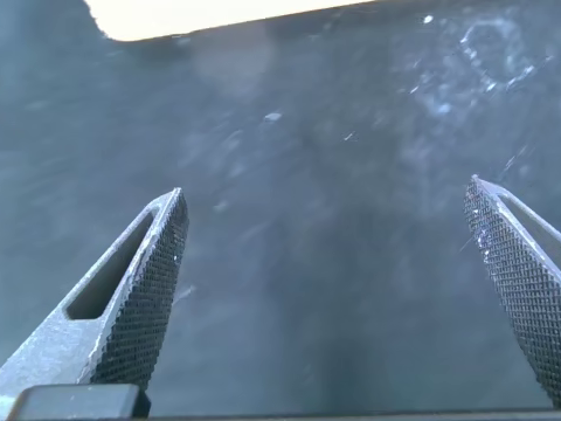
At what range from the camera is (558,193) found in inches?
13.47

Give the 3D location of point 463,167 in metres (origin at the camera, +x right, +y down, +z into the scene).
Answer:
(0.171, -0.040, 0.346)

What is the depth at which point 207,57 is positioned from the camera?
0.361m

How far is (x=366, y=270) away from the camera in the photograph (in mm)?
327

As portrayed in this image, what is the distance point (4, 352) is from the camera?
1.024 ft

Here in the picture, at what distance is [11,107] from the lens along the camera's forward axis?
1.143 ft

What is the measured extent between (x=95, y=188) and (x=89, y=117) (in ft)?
0.222

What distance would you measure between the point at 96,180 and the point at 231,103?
139mm

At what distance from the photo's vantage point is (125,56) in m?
0.360

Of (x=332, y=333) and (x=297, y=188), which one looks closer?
(x=332, y=333)

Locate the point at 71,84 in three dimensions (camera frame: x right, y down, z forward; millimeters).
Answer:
(-192, -116, 353)

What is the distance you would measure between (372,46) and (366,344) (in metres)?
0.279

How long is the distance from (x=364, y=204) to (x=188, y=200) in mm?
156

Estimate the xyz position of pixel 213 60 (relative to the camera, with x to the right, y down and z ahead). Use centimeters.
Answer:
(-6.3, -14.3, 36.1)

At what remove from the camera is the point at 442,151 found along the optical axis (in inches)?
13.72

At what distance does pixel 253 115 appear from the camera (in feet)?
1.155

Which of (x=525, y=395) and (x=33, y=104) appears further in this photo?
(x=33, y=104)

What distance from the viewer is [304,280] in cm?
32.4

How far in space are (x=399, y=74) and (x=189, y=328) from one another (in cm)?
30.1

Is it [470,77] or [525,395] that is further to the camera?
[470,77]

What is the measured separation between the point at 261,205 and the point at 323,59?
0.155 metres
